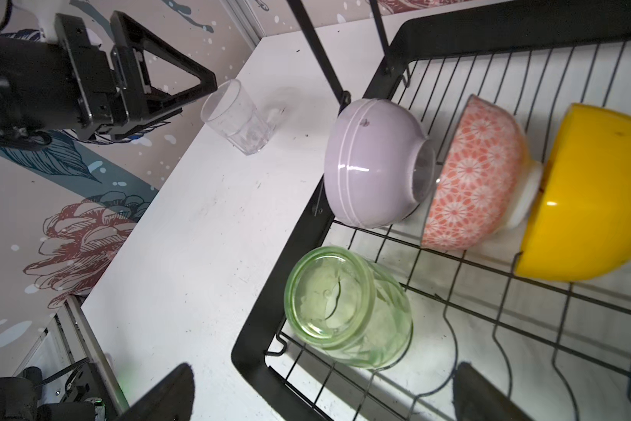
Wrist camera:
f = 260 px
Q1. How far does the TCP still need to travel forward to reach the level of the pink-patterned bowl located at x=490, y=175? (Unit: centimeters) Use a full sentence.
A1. Counting only the direction the gripper points, the pink-patterned bowl located at x=490, y=175 is ahead of the jaw tips by 9.2 centimetres.

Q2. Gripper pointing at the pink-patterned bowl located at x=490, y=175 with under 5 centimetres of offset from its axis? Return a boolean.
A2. False

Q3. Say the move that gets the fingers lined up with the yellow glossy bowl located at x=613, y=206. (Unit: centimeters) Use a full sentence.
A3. To center the yellow glossy bowl located at x=613, y=206 on the tool axis, the gripper moves 14.7 centimetres to the right and 3.8 centimetres up.

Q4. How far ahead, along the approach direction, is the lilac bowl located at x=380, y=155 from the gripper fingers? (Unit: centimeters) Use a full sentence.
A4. The forward distance from the fingertips along the gripper's axis to the lilac bowl located at x=380, y=155 is 14.0 centimetres.

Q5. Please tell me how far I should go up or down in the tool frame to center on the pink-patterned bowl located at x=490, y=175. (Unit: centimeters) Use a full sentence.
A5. In the gripper frame, the vertical correction needed to align with the pink-patterned bowl located at x=490, y=175 is 4.3 centimetres up.

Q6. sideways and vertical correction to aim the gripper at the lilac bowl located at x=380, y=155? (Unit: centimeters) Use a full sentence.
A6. The in-plane displacement between the gripper axis and the lilac bowl located at x=380, y=155 amounts to 4.6 centimetres to the right and 4.4 centimetres up.

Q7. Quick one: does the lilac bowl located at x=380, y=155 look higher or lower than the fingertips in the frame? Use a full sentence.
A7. In the frame, the lilac bowl located at x=380, y=155 appears higher than the fingertips.

